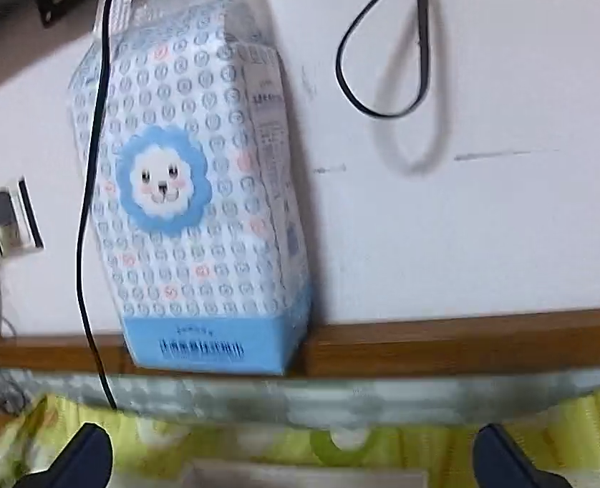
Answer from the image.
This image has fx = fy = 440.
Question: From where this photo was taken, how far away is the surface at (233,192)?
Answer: 0.284 m

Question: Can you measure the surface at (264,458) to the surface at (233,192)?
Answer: 0.232 m

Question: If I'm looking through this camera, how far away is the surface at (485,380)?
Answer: 0.347 m

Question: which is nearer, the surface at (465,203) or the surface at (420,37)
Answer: The surface at (420,37)

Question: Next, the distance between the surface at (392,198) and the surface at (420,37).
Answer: 0.131 m

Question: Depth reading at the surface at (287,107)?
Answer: 0.345 m

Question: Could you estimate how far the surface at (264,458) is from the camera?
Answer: 0.353 m

